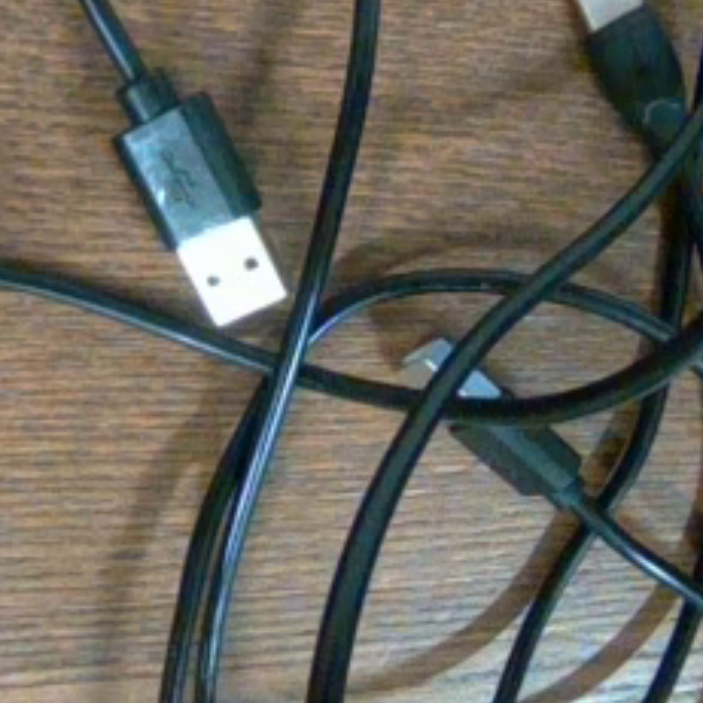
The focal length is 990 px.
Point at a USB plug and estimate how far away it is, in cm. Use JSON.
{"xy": [174, 147], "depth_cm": 13.5}
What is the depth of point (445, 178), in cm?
14.8
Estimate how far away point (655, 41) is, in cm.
14.5
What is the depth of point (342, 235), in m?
0.15
